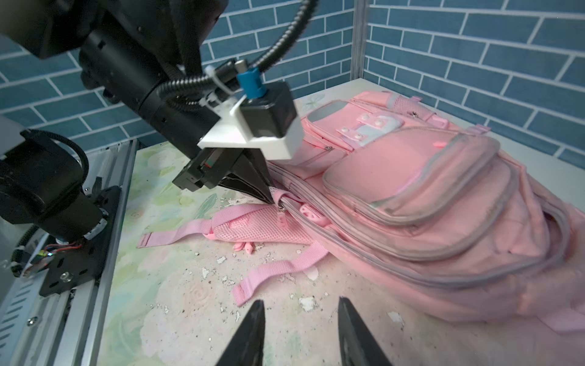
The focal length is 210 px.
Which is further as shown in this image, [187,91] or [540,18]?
[540,18]

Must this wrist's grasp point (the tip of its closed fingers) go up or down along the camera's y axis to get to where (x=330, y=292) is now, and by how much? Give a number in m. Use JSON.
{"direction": "down", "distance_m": 0.061}

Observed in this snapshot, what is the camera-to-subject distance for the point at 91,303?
0.269 m

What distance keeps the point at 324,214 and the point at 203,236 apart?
20.0 centimetres

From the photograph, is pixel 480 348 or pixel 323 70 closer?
pixel 480 348

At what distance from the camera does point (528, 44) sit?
360 mm

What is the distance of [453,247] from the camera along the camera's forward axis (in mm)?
193

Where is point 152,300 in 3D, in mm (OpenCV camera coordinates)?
(-185, 130, 261)

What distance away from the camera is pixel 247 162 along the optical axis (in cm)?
21.4

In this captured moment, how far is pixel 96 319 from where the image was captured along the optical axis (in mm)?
254

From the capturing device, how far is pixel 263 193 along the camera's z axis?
0.809ft

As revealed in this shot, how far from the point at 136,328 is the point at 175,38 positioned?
289 mm

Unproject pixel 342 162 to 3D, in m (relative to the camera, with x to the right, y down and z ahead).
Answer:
(0.065, -0.039, 0.299)

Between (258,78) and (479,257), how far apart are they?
242mm

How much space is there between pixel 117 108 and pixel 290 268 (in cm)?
58.7

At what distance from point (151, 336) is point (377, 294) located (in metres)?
0.261

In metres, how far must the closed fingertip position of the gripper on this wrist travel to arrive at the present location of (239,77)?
0.133

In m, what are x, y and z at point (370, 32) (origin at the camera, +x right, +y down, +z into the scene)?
(0.230, -0.472, 0.651)

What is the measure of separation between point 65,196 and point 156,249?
13.8 centimetres

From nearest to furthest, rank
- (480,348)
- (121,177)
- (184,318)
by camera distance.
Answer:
(480,348), (184,318), (121,177)

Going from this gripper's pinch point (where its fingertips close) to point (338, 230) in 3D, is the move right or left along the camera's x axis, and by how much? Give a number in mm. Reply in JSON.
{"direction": "right", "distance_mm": 46}

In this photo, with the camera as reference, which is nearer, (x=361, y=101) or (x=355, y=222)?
(x=355, y=222)

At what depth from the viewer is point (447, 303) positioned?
0.608ft

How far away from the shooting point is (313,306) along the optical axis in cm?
23.6

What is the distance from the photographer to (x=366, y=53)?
698 millimetres

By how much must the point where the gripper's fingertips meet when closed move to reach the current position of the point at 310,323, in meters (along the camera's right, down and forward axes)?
(0.015, 0.084, 0.130)

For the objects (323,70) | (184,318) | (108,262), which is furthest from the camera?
(323,70)
